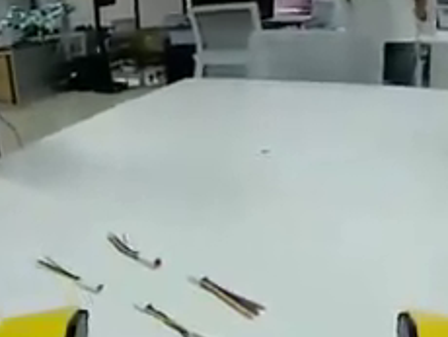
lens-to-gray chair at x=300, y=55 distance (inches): 50.3
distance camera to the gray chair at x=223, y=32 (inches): 99.2
